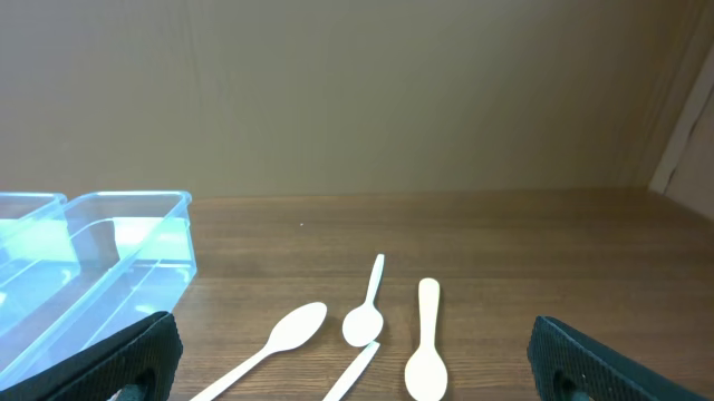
### Along the approach axis only, how far from the fingertips to the white spoon seen at (293,330)?
[a] 31.8 cm
[b] 18.8 cm
[c] 90.8 cm
[d] 53.7 cm
b

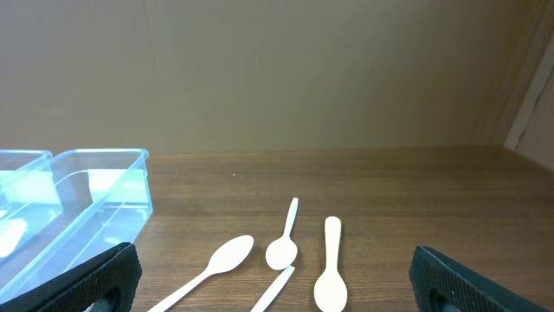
### Along the approach axis only, how far from the fingertips to the white spoon seen at (228,256)?
[a] 18.8 cm
[b] 30.2 cm
a

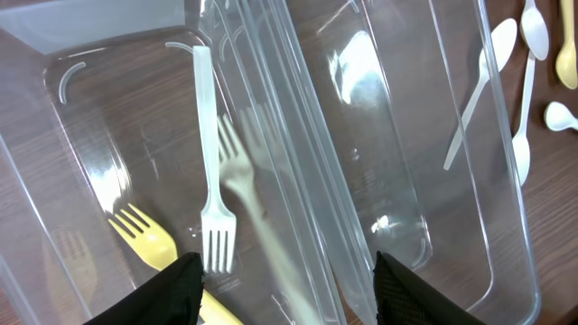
### Along the approach axis only, how far from the fingertips to the white fork seen at (218,218)?
[a] 1.5 cm
[b] 3.0 cm
[c] 6.1 cm
[d] 12.3 cm
d

